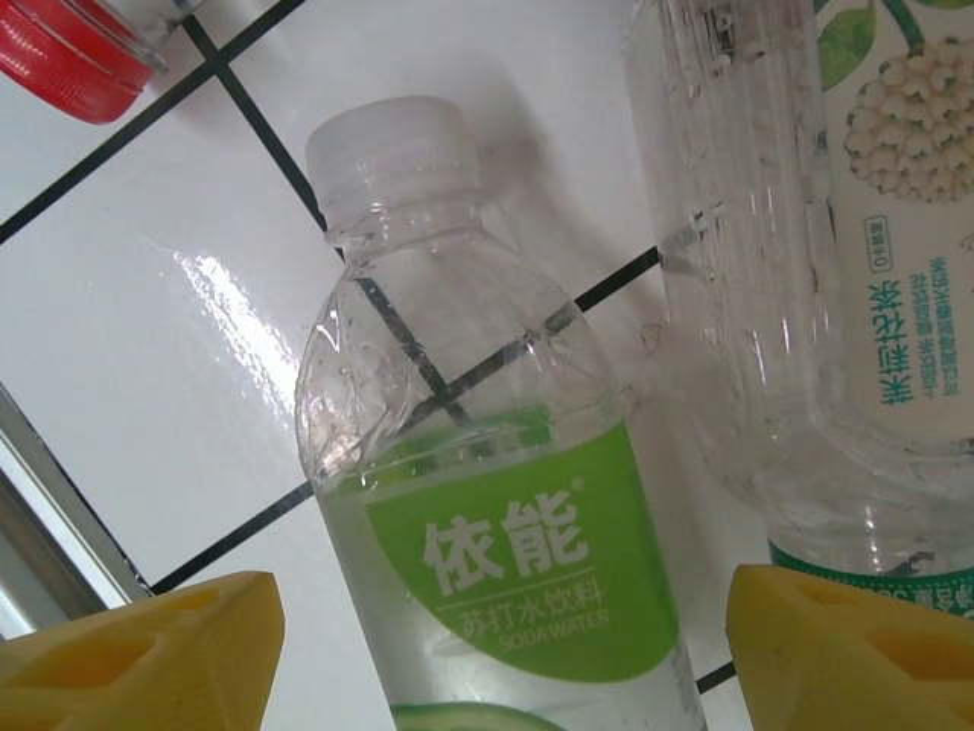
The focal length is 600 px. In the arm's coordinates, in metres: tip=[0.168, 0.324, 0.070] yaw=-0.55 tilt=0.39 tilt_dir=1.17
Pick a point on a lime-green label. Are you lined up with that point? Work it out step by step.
Lime-green label: at (502, 518)
Spot straight below the gripper: (500, 586)
Offset right in the picture ≈ 0.000 m
Offset up in the picture ≈ 0.011 m
Picture right, in the arm's axes = (cos(yaw), sin(yaw)) = (cos(-0.55), sin(-0.55)) = (0.853, -0.523)
Picture up, in the arm's axes = (-sin(yaw), cos(yaw)) = (0.523, 0.853)
Move = offset right · picture right + offset up · picture up = 0.000 · (0.853, -0.523) + 0.011 · (0.523, 0.853) = (0.006, 0.009) m
New position = tip + move = (0.168, 0.324) + (0.006, 0.009) = (0.174, 0.333) m
Length of the move = √(0.006² + 0.009²) = 0.011 m
Lined up (within 0.02 m)? 0.011 < 0.02, so yes
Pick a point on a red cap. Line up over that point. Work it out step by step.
Red cap: at (69, 54)
Spot straight below the gripper: (500, 586)
Offset right in the picture ≈ -0.079 m
Offset up in the picture ≈ 0.093 m
Picture right, in the arm's axes = (cos(yaw), sin(yaw)) = (cos(-0.55), sin(-0.55)) = (0.853, -0.523)
Picture up, in the arm's axes = (-sin(yaw), cos(yaw)) = (0.523, 0.853)
Move = offset right · picture right + offset up · picture up = -0.079 · (0.853, -0.523) + 0.093 · (0.523, 0.853) = (-0.019, 0.121) m
New position = tip + move = (0.168, 0.324) + (-0.019, 0.121) = (0.149, 0.445) m
Length of the move = √((-0.019)² + 0.121²) = 0.122 m
Lined up to begin with (within 0.02 m)? 0.122 ≥ 0.02, so no
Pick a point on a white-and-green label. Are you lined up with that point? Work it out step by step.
White-and-green label: at (853, 259)
Spot straight below the gripper: (500, 586)
Offset right in the picture ≈ 0.052 m
Offset up in the picture ≈ 0.049 m
Picture right, in the arm's axes = (cos(yaw), sin(yaw)) = (cos(-0.55), sin(-0.55)) = (0.853, -0.523)
Picture up, in the arm's axes = (-sin(yaw), cos(yaw)) = (0.523, 0.853)
Move = offset right · picture right + offset up · picture up = 0.052 · (0.853, -0.523) + 0.049 · (0.523, 0.853) = (0.070, 0.015) m
New position = tip + move = (0.168, 0.324) + (0.070, 0.015) = (0.238, 0.339) m
Length of the move = √(0.070² + 0.015²) = 0.072 m
Lined up (within 0.02 m)? 0.072 ≥ 0.02, so no
